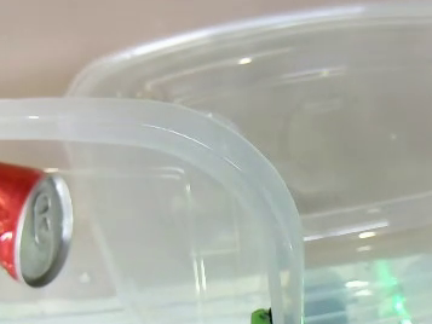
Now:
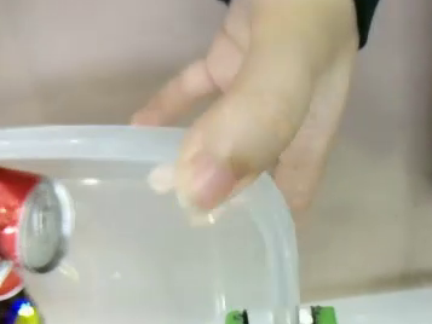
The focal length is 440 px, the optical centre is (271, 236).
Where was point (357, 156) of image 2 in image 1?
out of view
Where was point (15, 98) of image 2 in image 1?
out of view
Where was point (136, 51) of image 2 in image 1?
out of view
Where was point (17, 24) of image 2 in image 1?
out of view
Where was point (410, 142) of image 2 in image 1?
out of view
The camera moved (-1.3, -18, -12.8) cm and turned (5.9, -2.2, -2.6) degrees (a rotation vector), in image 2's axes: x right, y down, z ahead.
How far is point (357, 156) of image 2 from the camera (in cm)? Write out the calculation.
In image 1: out of view, so can't triangulate
Estimated depth ≈ 39.2 cm
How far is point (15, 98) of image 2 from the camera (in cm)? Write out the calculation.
In image 1: out of view, so can't triangulate
Estimated depth ≈ 36.3 cm
